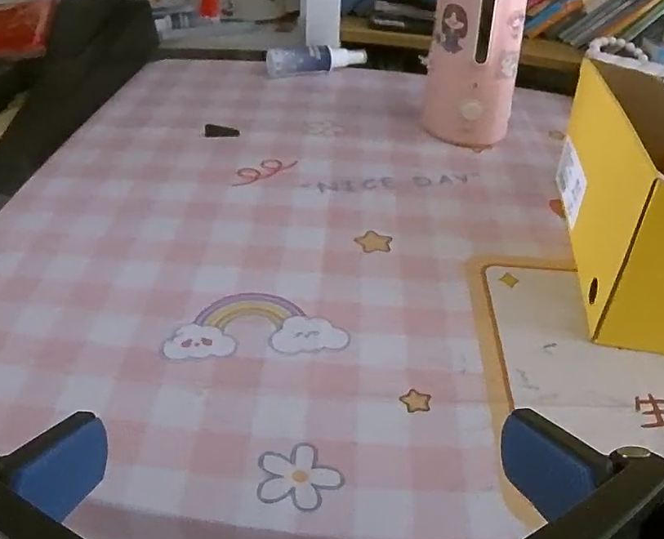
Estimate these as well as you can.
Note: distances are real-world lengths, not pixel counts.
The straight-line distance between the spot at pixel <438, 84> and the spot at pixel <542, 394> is 12.9 in.
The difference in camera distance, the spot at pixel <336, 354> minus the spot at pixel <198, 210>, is -4.4 in.
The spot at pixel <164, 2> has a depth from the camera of 32.7 in.
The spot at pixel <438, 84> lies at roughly 21.5 in from the camera.
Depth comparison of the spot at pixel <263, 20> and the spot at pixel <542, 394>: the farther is the spot at pixel <263, 20>.
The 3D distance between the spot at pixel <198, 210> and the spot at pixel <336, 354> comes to 7.0 in.
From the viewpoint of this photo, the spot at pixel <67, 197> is 18.2 in away.
